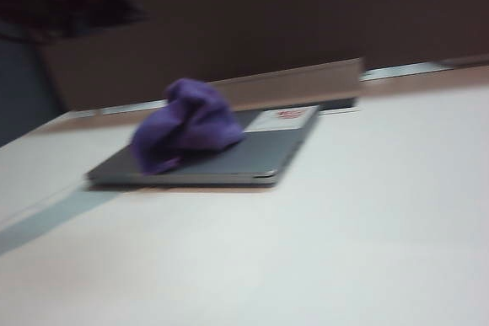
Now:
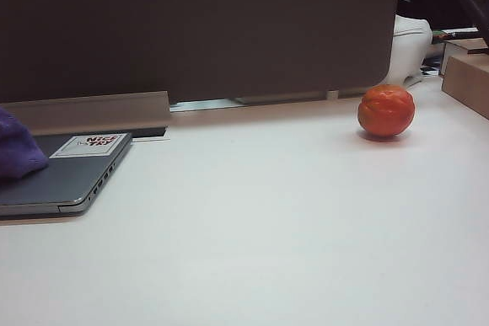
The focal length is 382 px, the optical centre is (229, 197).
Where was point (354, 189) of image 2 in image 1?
out of view
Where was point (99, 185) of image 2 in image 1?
[289, 158]
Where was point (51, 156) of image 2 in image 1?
[247, 130]
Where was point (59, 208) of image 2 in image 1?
[253, 179]
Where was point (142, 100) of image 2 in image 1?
[332, 71]
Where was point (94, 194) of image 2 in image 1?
[284, 166]
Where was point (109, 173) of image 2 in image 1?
[298, 146]
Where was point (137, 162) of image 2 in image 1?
[326, 135]
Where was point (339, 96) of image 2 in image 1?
out of view
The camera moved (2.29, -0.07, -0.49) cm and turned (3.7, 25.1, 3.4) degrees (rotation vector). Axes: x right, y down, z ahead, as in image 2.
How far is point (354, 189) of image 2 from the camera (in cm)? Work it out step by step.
Same point in image 1: out of view, so can't triangulate
Depth by eye ≈ 45.3 cm
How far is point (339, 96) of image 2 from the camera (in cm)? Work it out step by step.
Same point in image 1: out of view, so can't triangulate
Depth by eye ≈ 75.8 cm
